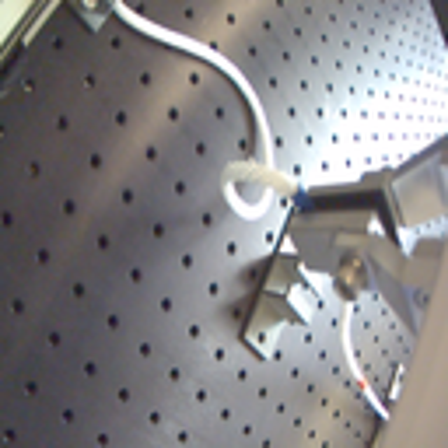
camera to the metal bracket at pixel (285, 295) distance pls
Around 24.5 cm

